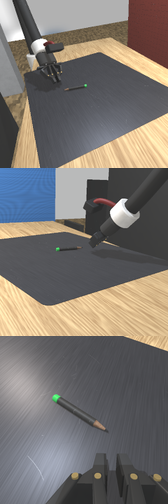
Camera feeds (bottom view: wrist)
Question for the scene: gripper goes 100mm ahead in its facing direction — is the pen at (77, 412) still beyond it? Answer yes or no. -> No.
Does the pen at (77, 412) lie on the left-hand or right-hand side of the gripper? -> Hmm, left.
